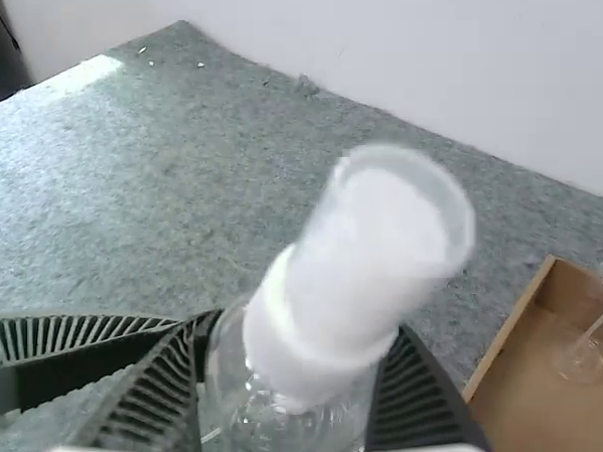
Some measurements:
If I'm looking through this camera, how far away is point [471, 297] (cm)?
roughly 34.7 cm

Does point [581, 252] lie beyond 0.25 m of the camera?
yes

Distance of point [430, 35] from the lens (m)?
roughly 0.432 m

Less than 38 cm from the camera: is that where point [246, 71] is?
no

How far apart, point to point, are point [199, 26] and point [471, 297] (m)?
roughly 0.504 m

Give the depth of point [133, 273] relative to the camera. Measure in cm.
roughly 35.8 cm

